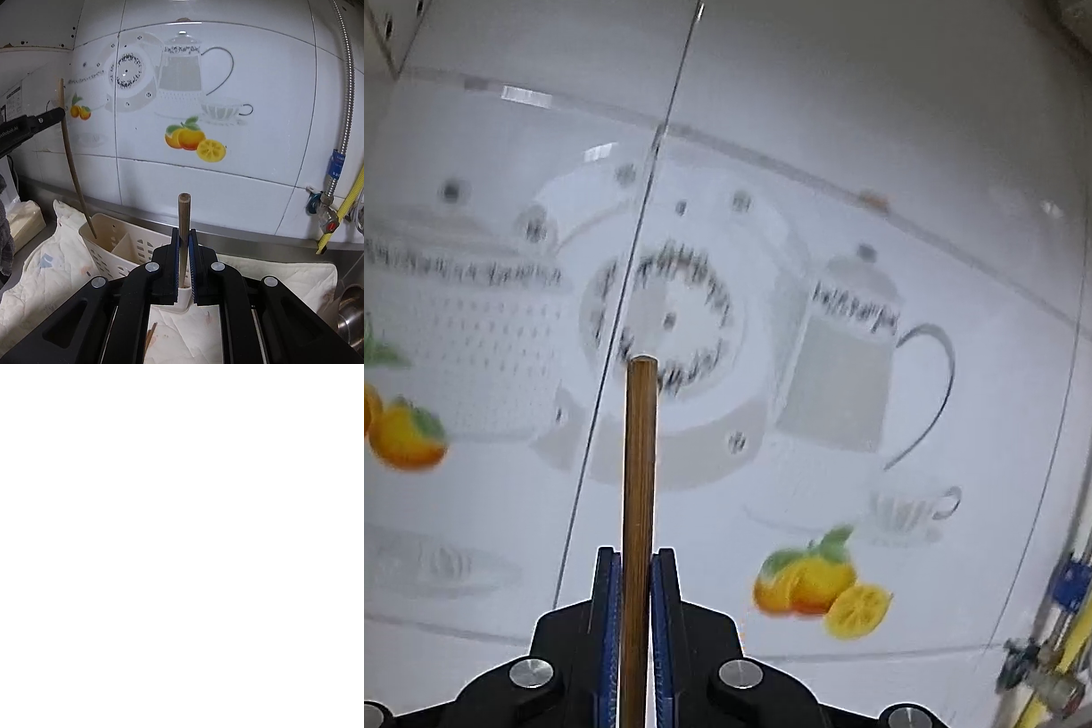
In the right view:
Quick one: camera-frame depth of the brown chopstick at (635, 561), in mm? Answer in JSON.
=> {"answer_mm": 108}
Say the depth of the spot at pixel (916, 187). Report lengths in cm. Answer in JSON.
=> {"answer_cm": 29.4}
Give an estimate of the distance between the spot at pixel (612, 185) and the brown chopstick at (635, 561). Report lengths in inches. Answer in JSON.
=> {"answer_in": 6.9}
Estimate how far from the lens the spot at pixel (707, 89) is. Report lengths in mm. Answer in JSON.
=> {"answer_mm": 244}
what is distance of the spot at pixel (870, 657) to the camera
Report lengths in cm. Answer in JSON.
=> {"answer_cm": 30.9}
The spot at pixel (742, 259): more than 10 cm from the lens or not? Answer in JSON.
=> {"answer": true}
